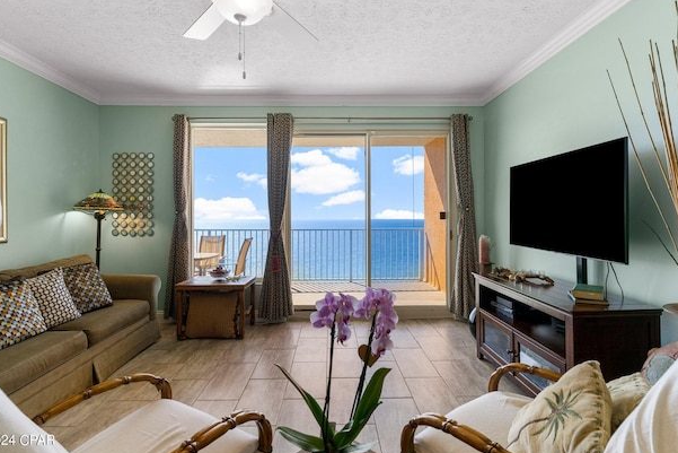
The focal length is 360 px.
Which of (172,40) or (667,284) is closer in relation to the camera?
(667,284)

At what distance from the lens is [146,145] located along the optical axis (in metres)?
4.33

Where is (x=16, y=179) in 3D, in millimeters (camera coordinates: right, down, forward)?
(-2871, -422, 3141)

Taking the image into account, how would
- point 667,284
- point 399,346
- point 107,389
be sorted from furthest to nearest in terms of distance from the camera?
point 399,346, point 667,284, point 107,389

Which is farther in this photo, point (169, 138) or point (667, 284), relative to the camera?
point (169, 138)

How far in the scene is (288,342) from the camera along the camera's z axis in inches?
143

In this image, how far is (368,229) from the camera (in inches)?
181

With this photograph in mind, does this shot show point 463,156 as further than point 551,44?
Yes

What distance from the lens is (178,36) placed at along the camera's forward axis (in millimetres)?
2886

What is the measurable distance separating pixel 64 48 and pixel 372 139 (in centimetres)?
329

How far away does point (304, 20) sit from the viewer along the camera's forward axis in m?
2.65

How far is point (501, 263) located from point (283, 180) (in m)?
2.68

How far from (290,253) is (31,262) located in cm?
257

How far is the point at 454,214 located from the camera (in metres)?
4.57

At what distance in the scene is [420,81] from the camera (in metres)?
3.90

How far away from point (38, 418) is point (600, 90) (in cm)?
352

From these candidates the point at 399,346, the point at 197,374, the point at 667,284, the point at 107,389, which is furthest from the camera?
the point at 399,346

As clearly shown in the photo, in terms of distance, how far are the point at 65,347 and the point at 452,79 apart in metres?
4.15

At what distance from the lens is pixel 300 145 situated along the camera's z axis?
4.89m

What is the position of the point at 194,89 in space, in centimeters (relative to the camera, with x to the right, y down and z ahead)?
(-167, -157, 408)

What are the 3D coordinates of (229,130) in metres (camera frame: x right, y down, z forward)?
(-1.44, -1.26, 4.67)

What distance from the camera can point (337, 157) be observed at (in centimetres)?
523

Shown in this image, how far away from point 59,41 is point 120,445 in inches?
127
